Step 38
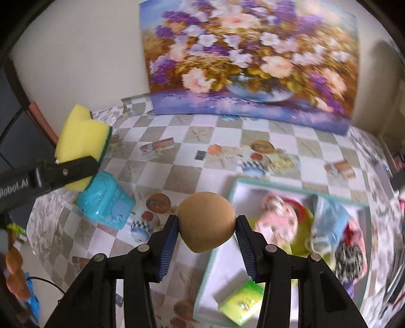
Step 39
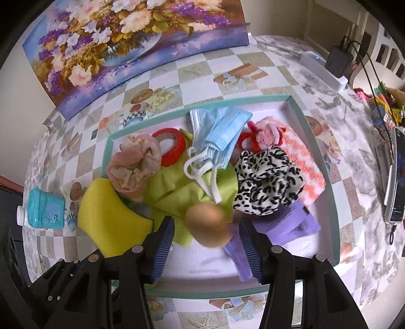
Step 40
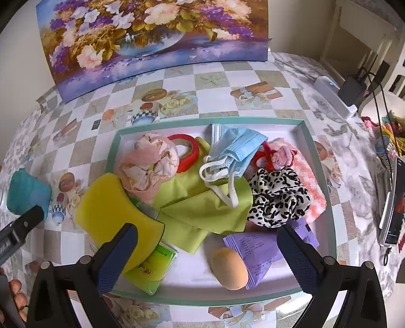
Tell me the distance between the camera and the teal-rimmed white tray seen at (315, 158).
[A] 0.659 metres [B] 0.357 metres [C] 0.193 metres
C
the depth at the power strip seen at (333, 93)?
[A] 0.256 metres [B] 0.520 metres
A
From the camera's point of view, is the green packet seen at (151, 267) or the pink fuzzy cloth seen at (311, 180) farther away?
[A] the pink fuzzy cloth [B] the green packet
A
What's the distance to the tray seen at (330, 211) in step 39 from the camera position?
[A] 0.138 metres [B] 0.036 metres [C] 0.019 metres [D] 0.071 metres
A
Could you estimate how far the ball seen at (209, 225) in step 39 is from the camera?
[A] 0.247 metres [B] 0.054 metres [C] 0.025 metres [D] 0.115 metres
D
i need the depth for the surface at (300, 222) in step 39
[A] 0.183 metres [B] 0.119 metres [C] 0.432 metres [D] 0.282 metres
B
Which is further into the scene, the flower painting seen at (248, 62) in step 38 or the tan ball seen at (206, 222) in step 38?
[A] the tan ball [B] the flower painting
B
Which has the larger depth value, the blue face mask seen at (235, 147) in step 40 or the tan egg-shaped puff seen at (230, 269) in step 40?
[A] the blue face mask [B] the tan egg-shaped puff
A
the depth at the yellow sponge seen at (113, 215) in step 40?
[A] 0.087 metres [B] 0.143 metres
B
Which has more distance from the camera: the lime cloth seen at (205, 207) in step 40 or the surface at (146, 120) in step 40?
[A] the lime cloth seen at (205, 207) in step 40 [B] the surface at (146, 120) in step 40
B
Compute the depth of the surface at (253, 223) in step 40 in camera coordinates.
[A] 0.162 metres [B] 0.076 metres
A
